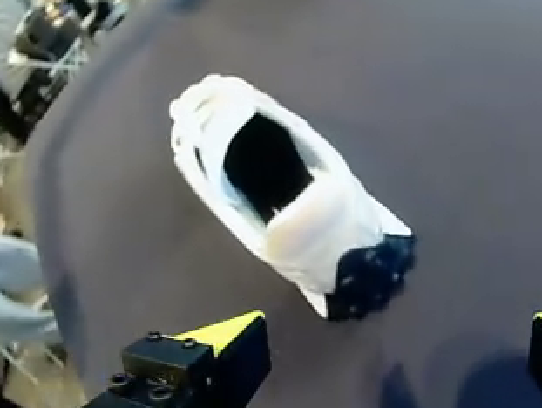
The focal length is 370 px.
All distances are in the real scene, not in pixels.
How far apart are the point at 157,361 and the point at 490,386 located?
0.223 m

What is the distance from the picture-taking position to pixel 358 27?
1.292ft

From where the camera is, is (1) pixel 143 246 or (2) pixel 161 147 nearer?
(1) pixel 143 246

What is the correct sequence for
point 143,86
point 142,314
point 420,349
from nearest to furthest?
point 420,349 < point 142,314 < point 143,86

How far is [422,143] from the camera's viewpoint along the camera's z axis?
0.293 metres

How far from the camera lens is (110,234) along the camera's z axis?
0.450 metres

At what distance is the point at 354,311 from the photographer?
0.254 meters

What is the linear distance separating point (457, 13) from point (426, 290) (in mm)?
312

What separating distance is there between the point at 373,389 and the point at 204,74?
436 mm

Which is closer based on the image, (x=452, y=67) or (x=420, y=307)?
(x=420, y=307)

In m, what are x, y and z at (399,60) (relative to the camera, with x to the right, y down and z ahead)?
(0.127, -0.151, 0.343)

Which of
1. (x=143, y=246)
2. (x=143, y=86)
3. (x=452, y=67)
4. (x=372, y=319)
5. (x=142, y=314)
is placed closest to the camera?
(x=372, y=319)

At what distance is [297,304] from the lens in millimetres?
291

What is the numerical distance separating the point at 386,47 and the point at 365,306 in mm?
272

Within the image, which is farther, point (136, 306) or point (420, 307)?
point (136, 306)

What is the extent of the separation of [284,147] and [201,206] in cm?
14.7

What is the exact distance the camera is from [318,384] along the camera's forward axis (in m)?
0.257

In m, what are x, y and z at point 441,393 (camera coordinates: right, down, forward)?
(0.107, 0.135, 0.211)

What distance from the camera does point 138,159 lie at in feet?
1.585

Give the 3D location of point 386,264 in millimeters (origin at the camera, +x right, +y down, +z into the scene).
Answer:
(74, 40, 230)

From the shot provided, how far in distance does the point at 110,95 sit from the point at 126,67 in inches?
2.57

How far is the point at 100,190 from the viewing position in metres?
0.505

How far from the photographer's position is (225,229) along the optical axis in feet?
1.171
